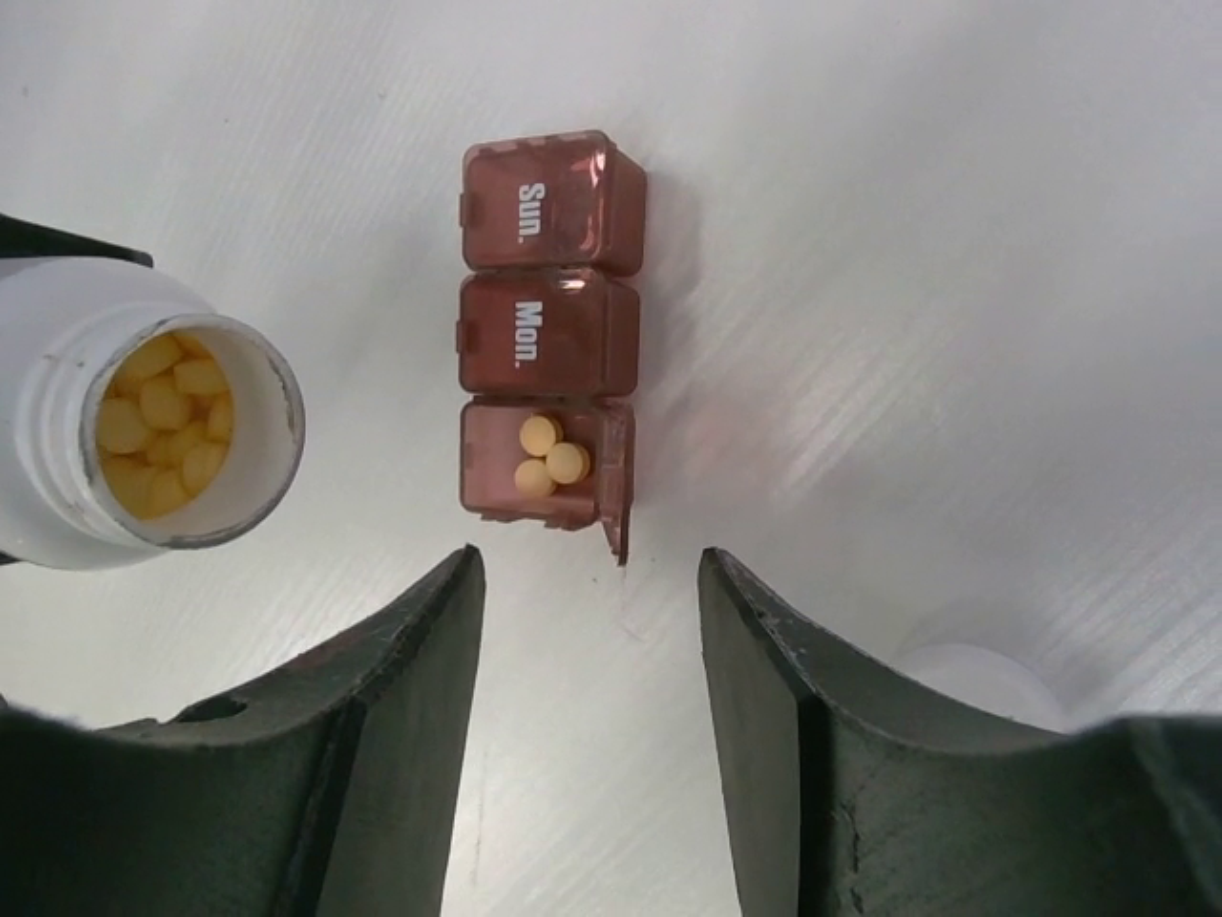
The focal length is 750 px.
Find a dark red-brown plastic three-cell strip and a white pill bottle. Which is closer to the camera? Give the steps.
Dark red-brown plastic three-cell strip: at (554, 205), depth ≈ 16.3 cm
White pill bottle: at (73, 314), depth ≈ 10.7 cm
Comparison: 10.7 < 16.3
Closer: white pill bottle
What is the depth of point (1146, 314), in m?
0.14
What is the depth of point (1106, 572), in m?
0.14
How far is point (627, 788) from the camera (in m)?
0.19
